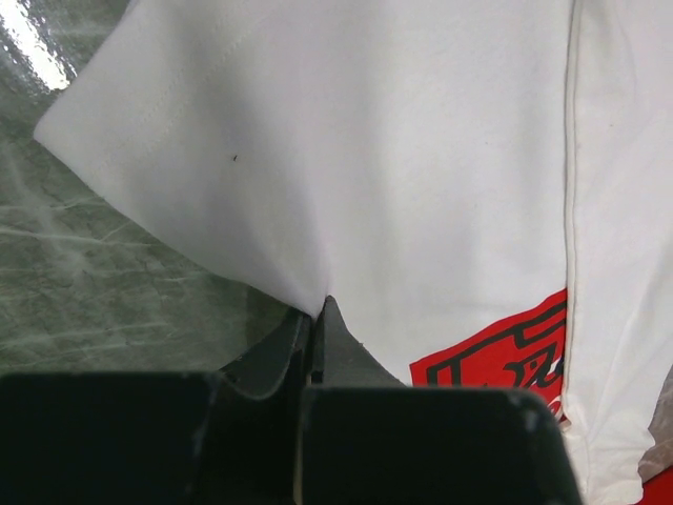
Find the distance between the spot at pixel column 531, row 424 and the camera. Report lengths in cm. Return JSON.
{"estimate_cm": 3}

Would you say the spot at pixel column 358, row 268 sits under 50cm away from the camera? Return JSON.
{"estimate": true}

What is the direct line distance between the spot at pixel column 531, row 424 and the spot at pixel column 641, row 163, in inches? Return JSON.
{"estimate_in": 10}

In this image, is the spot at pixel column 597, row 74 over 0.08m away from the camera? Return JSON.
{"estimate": true}

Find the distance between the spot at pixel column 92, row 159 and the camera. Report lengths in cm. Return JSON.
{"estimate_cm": 13}

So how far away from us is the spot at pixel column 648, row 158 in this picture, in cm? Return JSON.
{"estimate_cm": 23}

